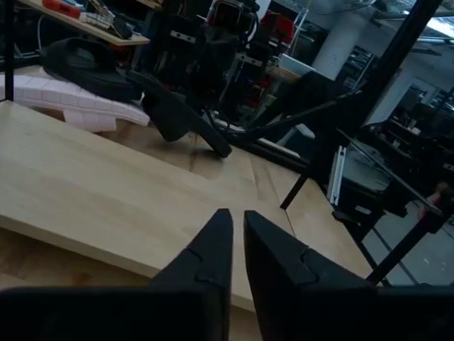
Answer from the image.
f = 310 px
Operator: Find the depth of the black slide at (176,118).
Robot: roughly 0.538 m
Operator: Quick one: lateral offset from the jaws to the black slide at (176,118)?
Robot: left by 0.069 m
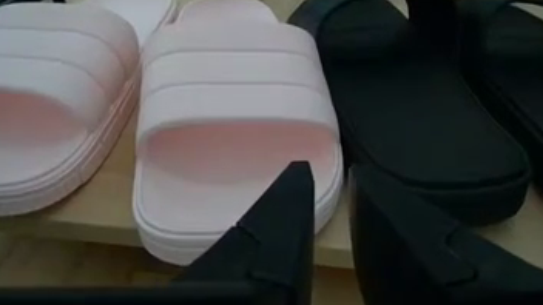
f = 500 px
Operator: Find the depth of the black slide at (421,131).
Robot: roughly 0.247 m
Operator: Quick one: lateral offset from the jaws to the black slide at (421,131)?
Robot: right by 0.057 m
